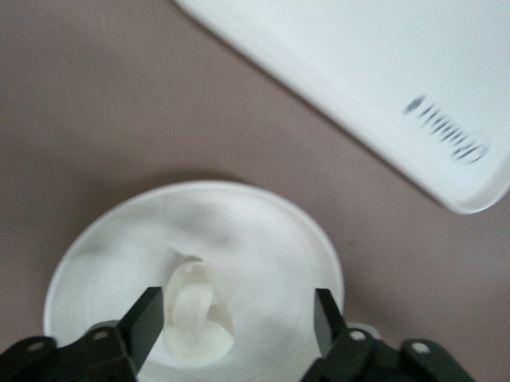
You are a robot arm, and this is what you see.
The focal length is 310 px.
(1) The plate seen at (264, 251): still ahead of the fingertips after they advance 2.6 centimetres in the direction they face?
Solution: Yes
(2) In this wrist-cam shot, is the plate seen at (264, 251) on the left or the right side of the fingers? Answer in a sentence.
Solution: To reach the plate seen at (264, 251), the hand has to go right.
